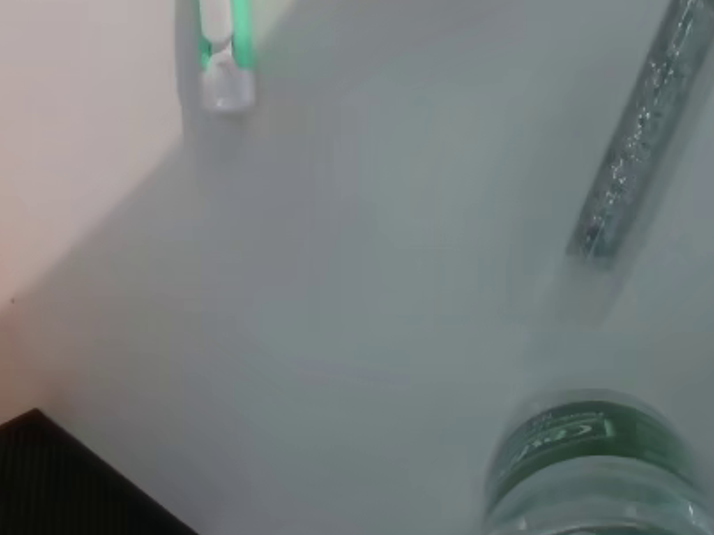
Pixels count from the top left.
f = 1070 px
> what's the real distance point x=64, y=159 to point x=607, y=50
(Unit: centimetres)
17.1
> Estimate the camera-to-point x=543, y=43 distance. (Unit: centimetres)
31.2
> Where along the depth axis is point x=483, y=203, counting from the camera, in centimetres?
32.0
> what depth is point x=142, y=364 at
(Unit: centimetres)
35.0
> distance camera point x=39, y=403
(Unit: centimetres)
35.9
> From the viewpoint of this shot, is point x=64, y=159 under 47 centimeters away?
yep
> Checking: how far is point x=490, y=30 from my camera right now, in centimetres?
31.5
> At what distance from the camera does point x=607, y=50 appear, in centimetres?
30.8
